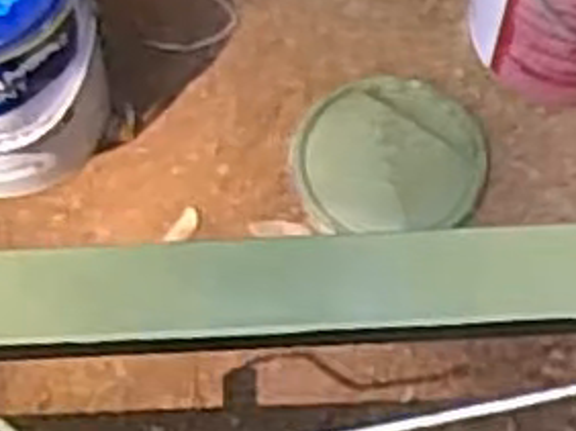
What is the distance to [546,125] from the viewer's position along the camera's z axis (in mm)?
1125

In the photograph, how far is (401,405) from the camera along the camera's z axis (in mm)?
1018

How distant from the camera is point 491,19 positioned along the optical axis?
3.645ft

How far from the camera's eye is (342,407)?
1023 millimetres

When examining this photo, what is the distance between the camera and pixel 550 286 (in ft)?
2.478

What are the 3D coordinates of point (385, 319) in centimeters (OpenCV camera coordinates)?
(5.3, 5.7, 74.5)

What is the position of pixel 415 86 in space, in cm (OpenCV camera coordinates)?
(10.5, -10.6, 113.3)

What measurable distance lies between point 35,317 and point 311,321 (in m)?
0.153

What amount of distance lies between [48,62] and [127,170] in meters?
0.156

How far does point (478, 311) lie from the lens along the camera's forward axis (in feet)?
2.456

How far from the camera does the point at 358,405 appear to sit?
1023 millimetres

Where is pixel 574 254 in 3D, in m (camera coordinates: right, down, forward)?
(0.161, 0.022, 0.766)

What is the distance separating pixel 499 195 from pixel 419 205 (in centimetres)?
6.7

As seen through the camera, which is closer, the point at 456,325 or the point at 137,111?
the point at 456,325

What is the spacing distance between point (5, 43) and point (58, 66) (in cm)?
5.3

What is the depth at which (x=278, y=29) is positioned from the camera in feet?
3.799

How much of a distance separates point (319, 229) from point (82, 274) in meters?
0.343

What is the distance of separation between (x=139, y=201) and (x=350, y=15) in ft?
0.790

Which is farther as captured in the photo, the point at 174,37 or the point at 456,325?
the point at 174,37

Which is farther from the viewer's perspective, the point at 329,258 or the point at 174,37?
the point at 174,37

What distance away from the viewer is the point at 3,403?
1.013 meters
